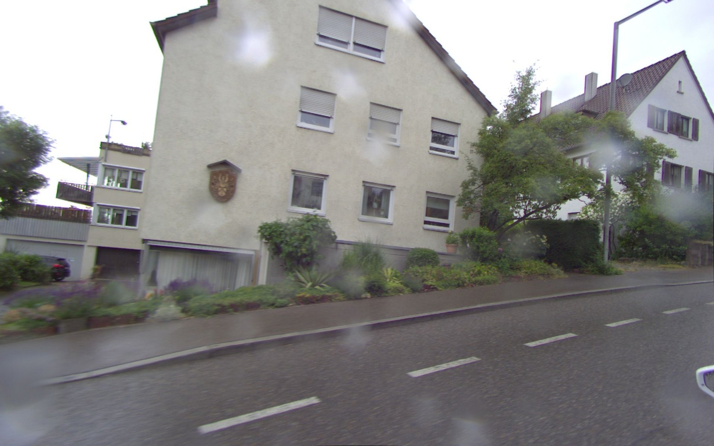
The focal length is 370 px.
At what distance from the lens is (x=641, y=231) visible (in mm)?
16525

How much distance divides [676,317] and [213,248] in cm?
1078

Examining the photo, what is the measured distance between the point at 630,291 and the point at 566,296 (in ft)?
6.28

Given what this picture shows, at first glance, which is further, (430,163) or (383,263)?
(430,163)

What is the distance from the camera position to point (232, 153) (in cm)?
1098

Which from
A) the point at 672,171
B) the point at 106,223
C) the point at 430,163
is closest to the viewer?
the point at 430,163

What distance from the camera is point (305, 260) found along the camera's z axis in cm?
873

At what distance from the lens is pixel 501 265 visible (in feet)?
31.1

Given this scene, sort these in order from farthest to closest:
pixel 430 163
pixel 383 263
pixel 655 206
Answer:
pixel 655 206
pixel 430 163
pixel 383 263

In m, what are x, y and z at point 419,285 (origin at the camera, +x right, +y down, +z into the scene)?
(1.28, 1.24, 7.84)

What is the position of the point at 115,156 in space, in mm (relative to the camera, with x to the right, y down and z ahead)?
(-16988, -4621, 25430)

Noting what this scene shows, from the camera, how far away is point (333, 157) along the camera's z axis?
12.0 metres

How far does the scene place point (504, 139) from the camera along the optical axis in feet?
33.6

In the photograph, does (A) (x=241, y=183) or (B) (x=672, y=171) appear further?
(B) (x=672, y=171)

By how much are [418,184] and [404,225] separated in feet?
4.83

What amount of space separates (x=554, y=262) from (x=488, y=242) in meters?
4.39

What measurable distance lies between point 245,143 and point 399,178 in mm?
5154

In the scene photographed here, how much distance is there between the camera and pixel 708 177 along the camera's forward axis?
71.2ft

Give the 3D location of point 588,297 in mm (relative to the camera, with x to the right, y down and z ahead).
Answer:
(4743, 1432, 7583)

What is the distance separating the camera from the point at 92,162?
91.7ft

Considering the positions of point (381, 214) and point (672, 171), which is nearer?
point (381, 214)

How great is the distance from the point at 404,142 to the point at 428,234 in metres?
3.23

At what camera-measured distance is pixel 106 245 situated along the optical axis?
2552cm
